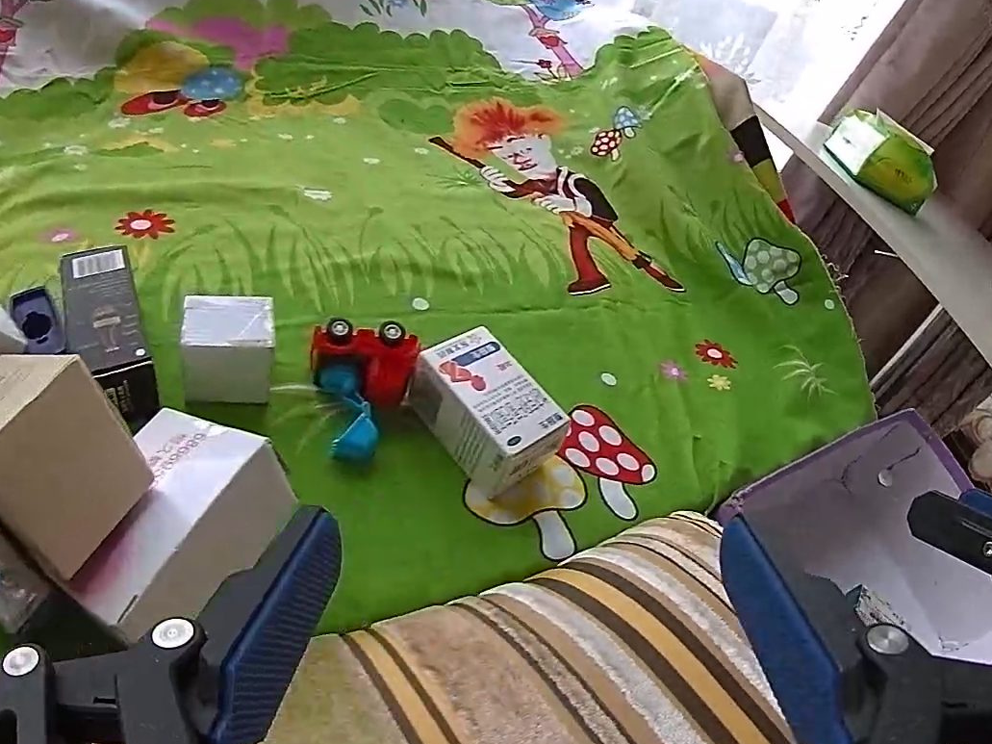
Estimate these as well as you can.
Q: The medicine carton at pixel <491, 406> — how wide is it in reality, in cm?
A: Around 7.5 centimeters, I'd say.
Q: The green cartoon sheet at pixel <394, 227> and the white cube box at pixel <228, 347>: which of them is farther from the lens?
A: The green cartoon sheet is more distant.
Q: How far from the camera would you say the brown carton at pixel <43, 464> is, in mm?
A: I'd say 129 millimeters.
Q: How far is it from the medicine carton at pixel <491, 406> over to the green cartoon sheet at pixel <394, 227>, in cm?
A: Around 18.4 centimeters, point to point.
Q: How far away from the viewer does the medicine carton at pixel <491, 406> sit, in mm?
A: Around 266 millimeters.
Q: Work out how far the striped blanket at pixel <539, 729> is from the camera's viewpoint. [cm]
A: Approximately 14.6 centimeters.
